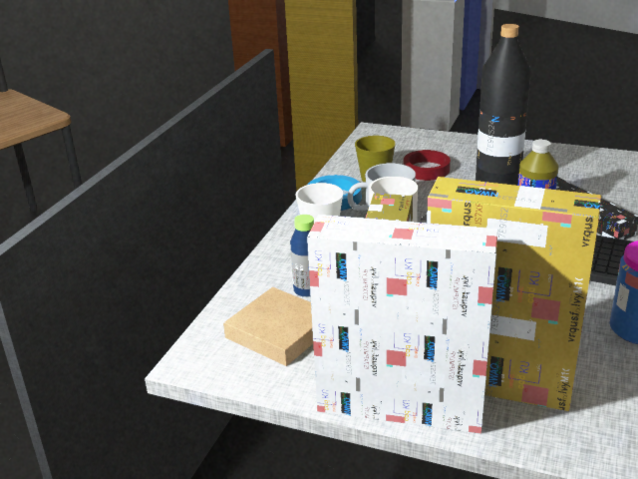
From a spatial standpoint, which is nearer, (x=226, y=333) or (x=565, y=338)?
(x=565, y=338)

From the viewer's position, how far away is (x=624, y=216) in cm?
139.0

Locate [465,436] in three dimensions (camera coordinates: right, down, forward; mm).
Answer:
(182, 246, 1009)

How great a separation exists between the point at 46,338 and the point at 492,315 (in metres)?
0.69

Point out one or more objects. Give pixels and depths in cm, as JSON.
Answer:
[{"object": "bottle", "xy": [503, 111], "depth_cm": 147.9}]

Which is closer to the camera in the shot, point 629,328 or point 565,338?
point 565,338

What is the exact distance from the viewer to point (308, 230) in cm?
123.5

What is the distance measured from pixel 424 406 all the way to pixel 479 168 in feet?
2.23

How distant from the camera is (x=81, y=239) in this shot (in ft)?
4.28

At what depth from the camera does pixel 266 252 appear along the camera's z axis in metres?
1.41

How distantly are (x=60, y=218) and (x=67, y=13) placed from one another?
4.58 metres

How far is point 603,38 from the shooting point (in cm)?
445.4

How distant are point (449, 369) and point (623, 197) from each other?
735 millimetres

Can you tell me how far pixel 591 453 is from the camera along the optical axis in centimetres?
97.6

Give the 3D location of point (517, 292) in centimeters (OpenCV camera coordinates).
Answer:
(24.0, 6.4, 97.6)

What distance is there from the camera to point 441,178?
992 millimetres

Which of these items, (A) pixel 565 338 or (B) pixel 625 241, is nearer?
(A) pixel 565 338

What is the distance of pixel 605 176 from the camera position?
63.20 inches
